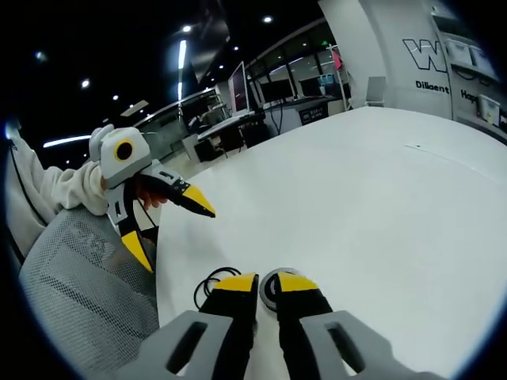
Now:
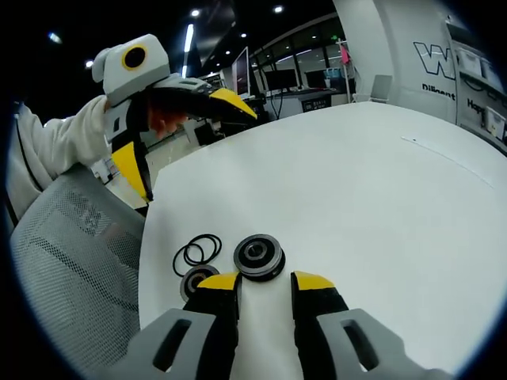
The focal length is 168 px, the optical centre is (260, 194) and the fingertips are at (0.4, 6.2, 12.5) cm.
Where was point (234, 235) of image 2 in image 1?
[248, 263]
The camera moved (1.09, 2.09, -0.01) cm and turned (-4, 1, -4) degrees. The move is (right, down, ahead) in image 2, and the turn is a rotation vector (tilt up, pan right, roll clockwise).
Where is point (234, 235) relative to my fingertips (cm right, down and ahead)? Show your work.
Match in image 1: (248, 263)
Lens distortion: too large to triangulate
Depth ≈ 18.2 cm
Right of the camera ≈ -3.0 cm
Down from the camera ≈ 4.6 cm
From the fingertips = (right, down, depth) − fingertips = (-3.0, 4.6, 18.2) − (0.4, 6.2, 12.5) = (-3.4, -1.6, 5.7) cm
Would the fingertips close on that exact spot? no
